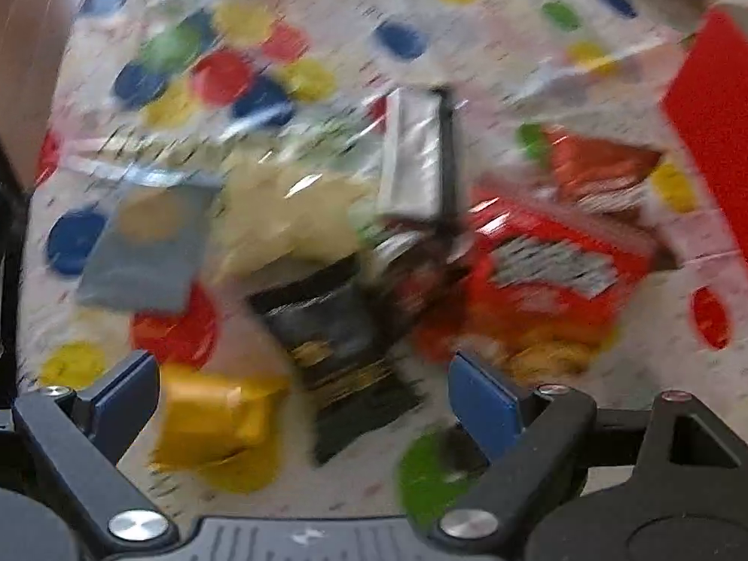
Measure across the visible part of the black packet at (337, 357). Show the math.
Real size ~ 7.3 cm
Opposite edges: (303, 277), (368, 431)
Apparent size = sqrt((368 - 303)**2 + (431 - 277)**2) = 167 px
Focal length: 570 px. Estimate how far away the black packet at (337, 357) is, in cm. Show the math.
Distance = focal length * real size / apparent size = 570 * 7.3 / 167 = 24.9 cm
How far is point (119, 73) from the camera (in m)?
0.367
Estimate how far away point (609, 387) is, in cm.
25.3
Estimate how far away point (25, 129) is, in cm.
140.5
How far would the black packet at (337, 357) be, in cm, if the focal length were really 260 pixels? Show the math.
Distance = focal length * real size / apparent size = 260 * 7.3 / 167 = 11.4 cm
